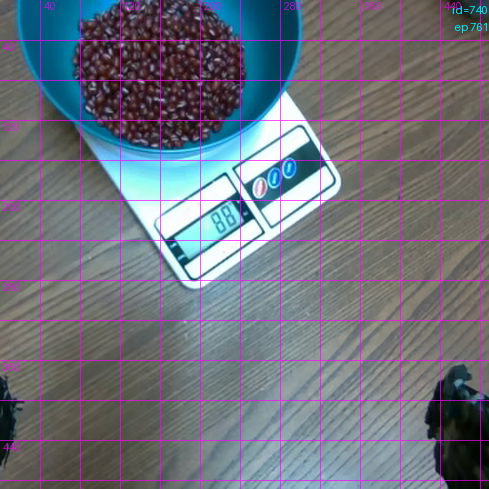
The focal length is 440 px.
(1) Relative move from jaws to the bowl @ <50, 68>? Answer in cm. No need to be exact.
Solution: Left 11 centimeters / up 5 centimeters / forward 22 centimeters
